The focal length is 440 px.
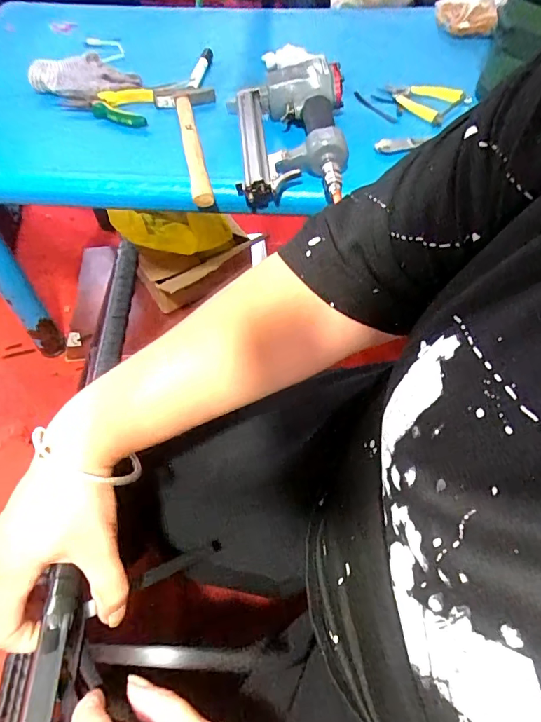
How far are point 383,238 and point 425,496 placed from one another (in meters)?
0.15

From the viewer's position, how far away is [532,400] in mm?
179

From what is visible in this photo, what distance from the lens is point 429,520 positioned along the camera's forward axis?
20.4cm

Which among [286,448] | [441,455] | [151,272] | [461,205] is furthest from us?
[151,272]

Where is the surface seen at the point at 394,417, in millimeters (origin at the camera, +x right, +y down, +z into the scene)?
(68, 31, 240)

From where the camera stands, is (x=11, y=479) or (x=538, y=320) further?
(x=11, y=479)

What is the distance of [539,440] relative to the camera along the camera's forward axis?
174mm

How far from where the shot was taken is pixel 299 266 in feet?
0.94

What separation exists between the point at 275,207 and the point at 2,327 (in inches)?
34.01

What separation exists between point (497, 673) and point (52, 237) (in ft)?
4.46

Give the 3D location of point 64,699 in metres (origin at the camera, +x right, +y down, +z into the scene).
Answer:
(-0.118, 0.194, 0.250)

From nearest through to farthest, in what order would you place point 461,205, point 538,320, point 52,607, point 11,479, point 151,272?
point 538,320 → point 461,205 → point 52,607 → point 11,479 → point 151,272

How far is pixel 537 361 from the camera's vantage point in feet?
0.59

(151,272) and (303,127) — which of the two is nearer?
(303,127)

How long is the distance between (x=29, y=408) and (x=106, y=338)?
0.75 metres

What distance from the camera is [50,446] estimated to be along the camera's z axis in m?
0.26

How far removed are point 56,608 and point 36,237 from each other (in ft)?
3.88

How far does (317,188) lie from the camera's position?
58.5cm

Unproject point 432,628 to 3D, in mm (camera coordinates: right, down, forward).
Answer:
(73, 120, 197)

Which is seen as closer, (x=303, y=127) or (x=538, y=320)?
(x=538, y=320)

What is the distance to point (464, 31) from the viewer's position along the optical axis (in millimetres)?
785

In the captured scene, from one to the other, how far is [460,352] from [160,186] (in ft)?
1.67

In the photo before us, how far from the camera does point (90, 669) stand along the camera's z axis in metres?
0.26
